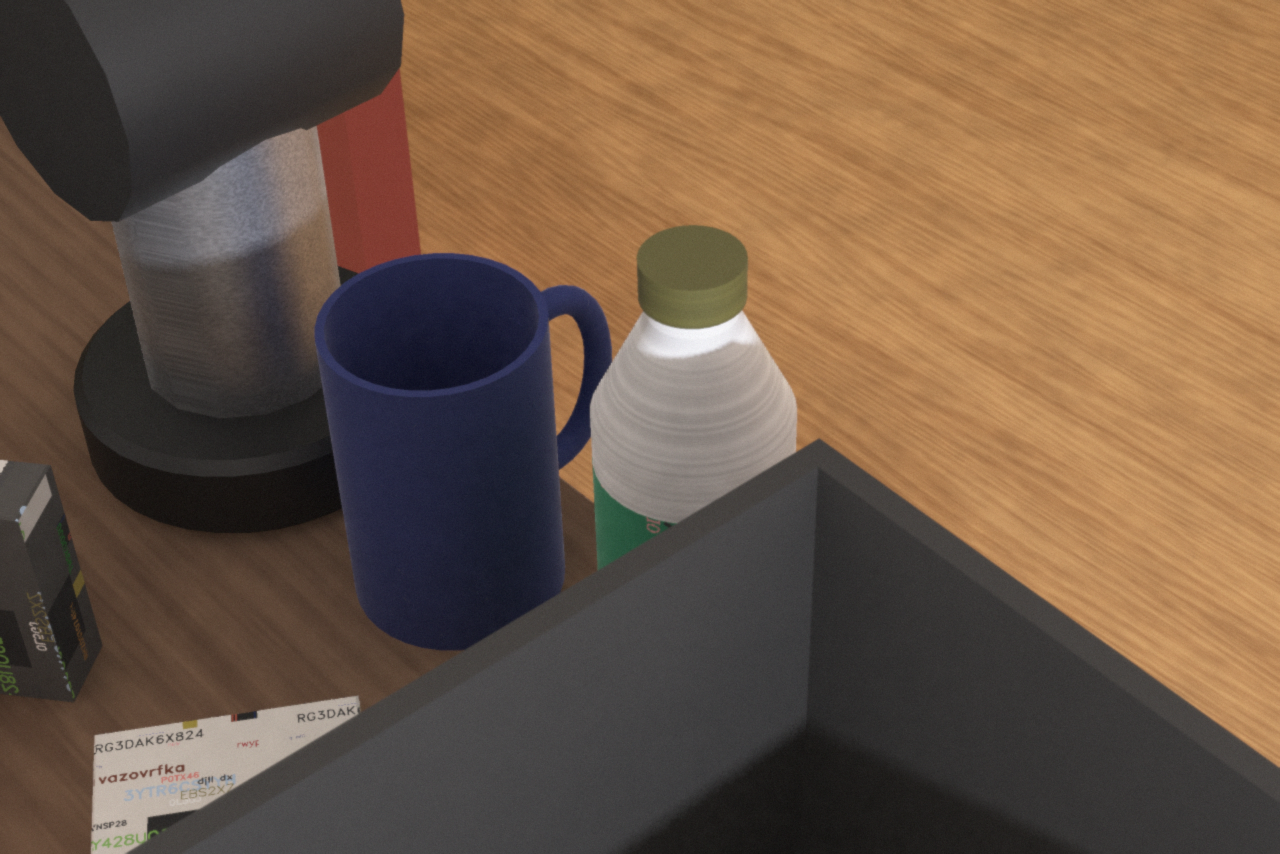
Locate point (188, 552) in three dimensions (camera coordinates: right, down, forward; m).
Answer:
(-0.160, 0.044, 0.715)

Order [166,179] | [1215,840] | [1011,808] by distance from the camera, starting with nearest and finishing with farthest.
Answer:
[1215,840] → [1011,808] → [166,179]

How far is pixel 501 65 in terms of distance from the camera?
2360 millimetres

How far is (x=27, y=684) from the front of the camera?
65.9 centimetres

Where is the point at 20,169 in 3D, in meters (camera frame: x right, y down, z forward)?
(-0.277, -0.115, 0.903)

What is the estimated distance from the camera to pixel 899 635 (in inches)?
19.41

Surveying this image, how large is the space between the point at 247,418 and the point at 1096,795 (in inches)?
14.35

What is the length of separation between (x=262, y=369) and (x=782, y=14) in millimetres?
1820

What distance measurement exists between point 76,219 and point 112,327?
0.443 ft

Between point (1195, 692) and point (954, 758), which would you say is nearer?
point (954, 758)

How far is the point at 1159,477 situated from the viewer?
1798mm

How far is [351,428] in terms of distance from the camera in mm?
624

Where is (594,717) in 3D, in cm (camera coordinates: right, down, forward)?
(-1.1, 6.9, 47.9)

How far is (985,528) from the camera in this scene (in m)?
1.754

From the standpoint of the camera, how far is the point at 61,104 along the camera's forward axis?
0.624 meters

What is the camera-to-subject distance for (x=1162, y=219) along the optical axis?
6.876ft

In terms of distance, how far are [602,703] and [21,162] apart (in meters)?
0.539

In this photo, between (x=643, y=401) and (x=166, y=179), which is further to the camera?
(x=166, y=179)

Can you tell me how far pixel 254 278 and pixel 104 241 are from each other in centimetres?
20.6

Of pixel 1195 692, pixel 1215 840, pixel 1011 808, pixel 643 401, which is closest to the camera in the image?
pixel 1215 840

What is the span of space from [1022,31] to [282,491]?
184.7cm

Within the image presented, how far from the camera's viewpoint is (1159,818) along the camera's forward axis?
0.443m

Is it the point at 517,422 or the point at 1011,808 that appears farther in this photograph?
the point at 517,422
